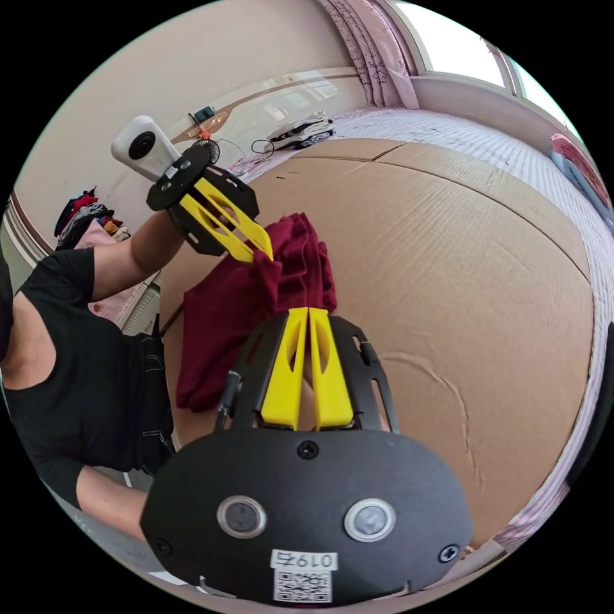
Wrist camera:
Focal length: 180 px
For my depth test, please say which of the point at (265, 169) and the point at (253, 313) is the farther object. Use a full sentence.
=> Comparing how far the point at (265, 169) and the point at (253, 313) are from the camera, the farther is the point at (265, 169).
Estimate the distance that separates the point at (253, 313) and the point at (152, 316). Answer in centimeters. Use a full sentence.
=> The Euclidean distance from the point at (253, 313) to the point at (152, 316) measures 188.6 cm.
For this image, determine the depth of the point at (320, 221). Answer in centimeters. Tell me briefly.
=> The point at (320, 221) sits 44.0 cm from the camera.
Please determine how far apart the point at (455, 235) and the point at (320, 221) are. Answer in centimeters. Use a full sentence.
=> The point at (455, 235) and the point at (320, 221) are 33.4 cm apart.
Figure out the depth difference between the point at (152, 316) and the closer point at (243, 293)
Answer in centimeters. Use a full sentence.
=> Depth-wise, the point at (152, 316) exceeds the point at (243, 293) by 108.2 cm.
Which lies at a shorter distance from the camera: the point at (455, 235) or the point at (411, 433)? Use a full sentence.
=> Of the point at (455, 235) and the point at (411, 433), the one in front from the camera's view is the point at (411, 433).
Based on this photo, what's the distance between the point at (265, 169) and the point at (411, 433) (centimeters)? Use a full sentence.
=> The straight-line distance between the point at (265, 169) and the point at (411, 433) is 147.9 cm.
